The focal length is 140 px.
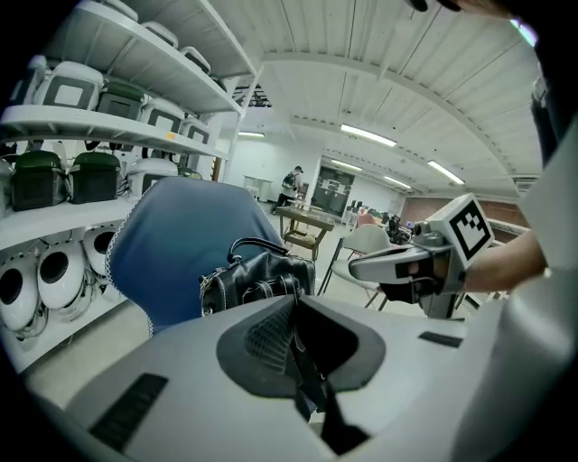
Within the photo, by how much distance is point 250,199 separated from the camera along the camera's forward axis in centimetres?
40.2

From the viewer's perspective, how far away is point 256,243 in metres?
0.303

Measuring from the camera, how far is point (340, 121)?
8.705ft

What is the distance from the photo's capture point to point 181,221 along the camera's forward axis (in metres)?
0.252

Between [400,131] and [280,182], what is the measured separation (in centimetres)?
377.8

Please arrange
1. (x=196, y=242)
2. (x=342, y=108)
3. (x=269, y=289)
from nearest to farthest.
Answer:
(x=269, y=289)
(x=196, y=242)
(x=342, y=108)

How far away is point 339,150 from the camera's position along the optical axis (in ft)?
14.077

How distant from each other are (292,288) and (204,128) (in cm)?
137.8

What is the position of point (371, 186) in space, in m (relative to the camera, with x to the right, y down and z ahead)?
(3.175, -1.727, 4.764)

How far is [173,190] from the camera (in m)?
0.245

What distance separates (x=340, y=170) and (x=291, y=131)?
2276 mm

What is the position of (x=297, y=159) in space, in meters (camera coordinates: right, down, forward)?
(0.239, -2.452, 4.385)

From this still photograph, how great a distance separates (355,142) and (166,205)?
4.570 meters

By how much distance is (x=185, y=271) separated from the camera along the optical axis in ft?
0.799

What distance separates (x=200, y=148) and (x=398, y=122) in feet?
11.097

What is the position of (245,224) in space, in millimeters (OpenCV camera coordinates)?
(-129, -17, 377)

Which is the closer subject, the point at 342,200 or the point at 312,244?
the point at 312,244

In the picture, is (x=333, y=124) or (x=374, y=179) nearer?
(x=333, y=124)

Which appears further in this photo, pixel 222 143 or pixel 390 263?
pixel 222 143

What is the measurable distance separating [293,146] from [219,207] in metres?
4.886

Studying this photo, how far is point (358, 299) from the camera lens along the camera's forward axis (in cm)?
140.1

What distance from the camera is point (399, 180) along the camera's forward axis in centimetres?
426.3

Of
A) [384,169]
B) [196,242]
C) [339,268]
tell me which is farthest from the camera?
[384,169]
